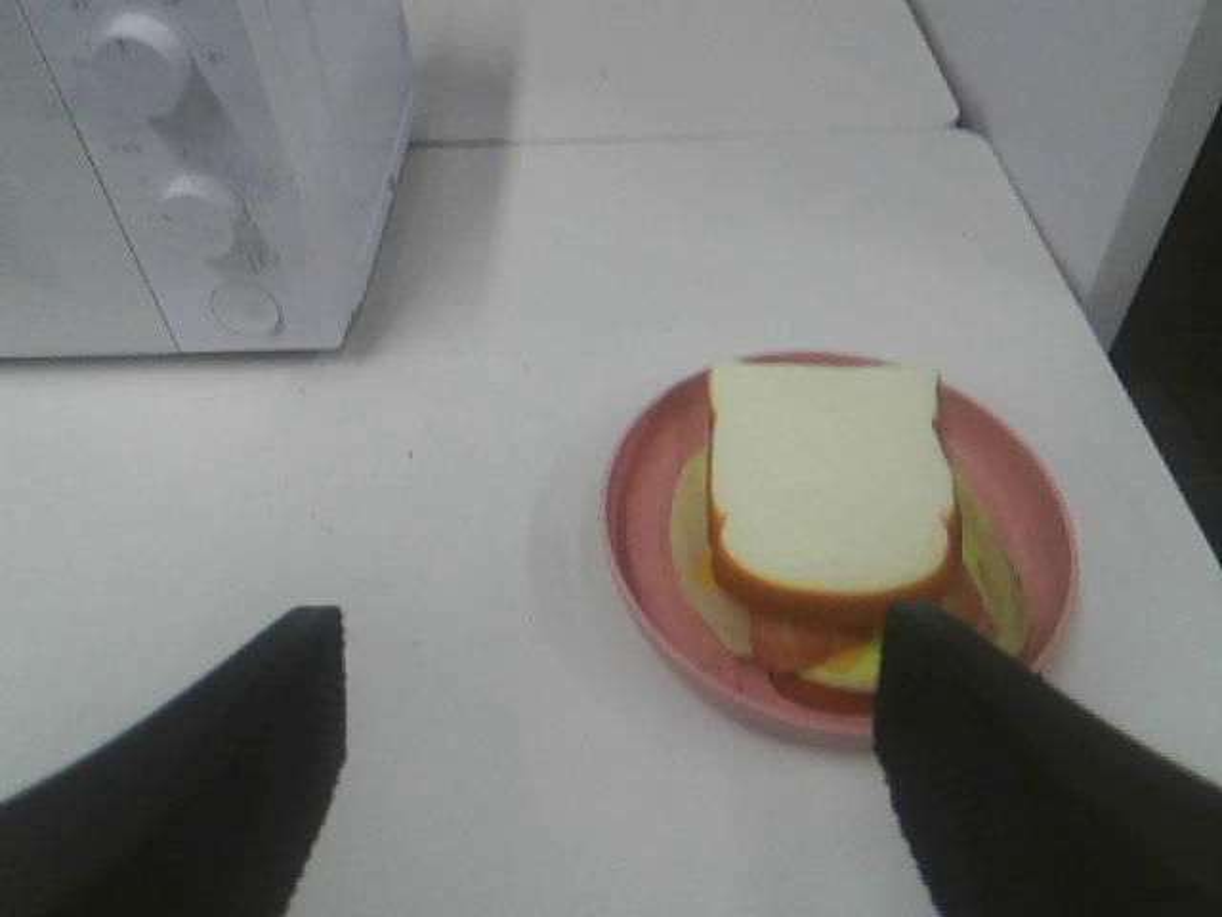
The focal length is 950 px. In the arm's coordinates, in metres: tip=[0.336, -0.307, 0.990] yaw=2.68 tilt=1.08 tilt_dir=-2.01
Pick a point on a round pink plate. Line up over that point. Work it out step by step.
Round pink plate: pixel (638, 554)
Where the gripper would land: below the image
Gap right in the image: about 0.011 m
Gap up in the image: about 0.184 m
Image right, in the arm's axes = (cos(yaw), sin(yaw)) = (cos(2.68), sin(2.68)) = (-0.895, 0.445)
Image up, in the arm's axes = (-sin(yaw), cos(yaw)) = (-0.445, -0.895)
Move = gap right * image right + gap up * image up = 0.011 * (-0.895, 0.445) + 0.184 * (-0.445, -0.895) = (-0.092, -0.160) m
Goal = tip + move = (0.336, -0.307) + (-0.092, -0.160) = (0.244, -0.467) m
Length of the move = sqrt((-0.092)^2 + (-0.160)^2) = 0.185 m
Lined up to begin with (within 0.02 m)? 0.185 >= 0.02, so no
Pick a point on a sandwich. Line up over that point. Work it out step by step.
Sandwich: pixel (831, 478)
Where the gripper would land: below the image
Gap right in the image: about 0.093 m
Gap up in the image: about 0.193 m
Image right, in the arm's axes = (cos(yaw), sin(yaw)) = (cos(2.68), sin(2.68)) = (-0.895, 0.445)
Image up, in the arm's axes = (-sin(yaw), cos(yaw)) = (-0.445, -0.895)
Move = gap right * image right + gap up * image up = 0.093 * (-0.895, 0.445) + 0.193 * (-0.445, -0.895) = (-0.169, -0.131) m
Goal = tip + move = (0.336, -0.307) + (-0.169, -0.131) = (0.167, -0.438) m
Length of the move = sqrt((-0.169)^2 + (-0.131)^2) = 0.214 m
Lined up to begin with (within 0.02 m)? 0.214 >= 0.02, so no
